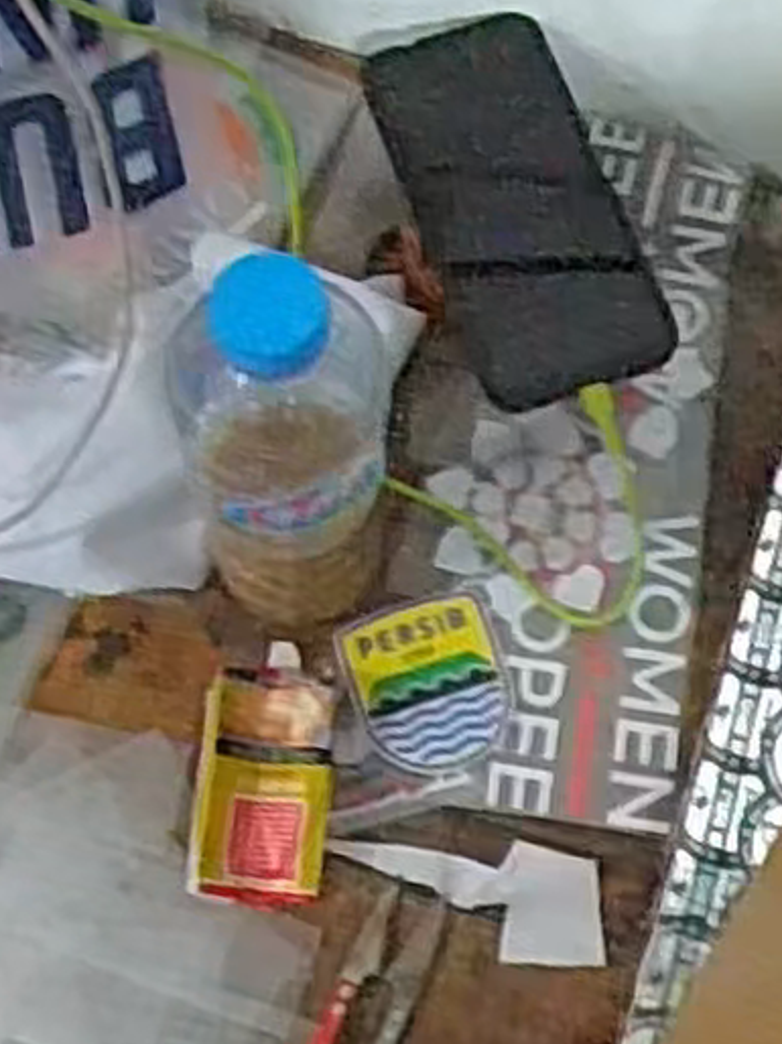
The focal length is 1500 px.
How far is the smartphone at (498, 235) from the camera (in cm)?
62.7
